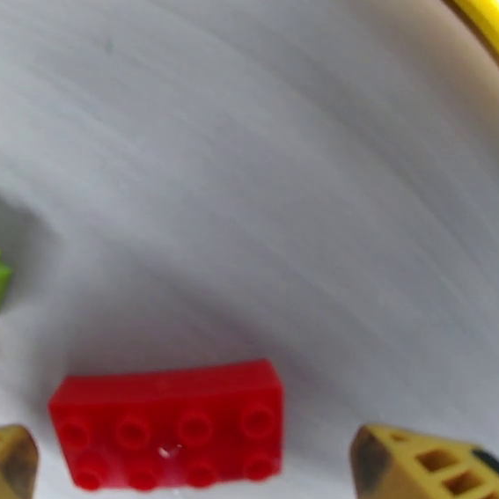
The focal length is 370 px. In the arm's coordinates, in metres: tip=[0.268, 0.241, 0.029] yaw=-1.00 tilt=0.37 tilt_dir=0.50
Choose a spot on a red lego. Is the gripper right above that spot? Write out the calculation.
Red lego: pixel (170, 421)
Spot straight below the gripper: (206, 452)
Offset right in the picture ≈ -0.010 m
Offset up in the picture ≈ 0.010 m
Picture right, in the arm's axes = (cos(yaw), sin(yaw)) = (cos(-1.00), sin(-1.00)) = (0.540, -0.841)
Picture up, in the arm's axes = (-sin(yaw), cos(yaw)) = (0.841, 0.540)
Move = offset right × picture right + offset up × picture up = -0.010 × (0.540, -0.841) + 0.010 × (0.841, 0.540) = (0.003, 0.014) m
Target = tip + move = (0.268, 0.241) + (0.003, 0.014) = (0.271, 0.255) m
Length of the move = √(0.003² + 0.014²) = 0.014 m
Lined up (within 0.02 m)? 0.014 < 0.02, so yes
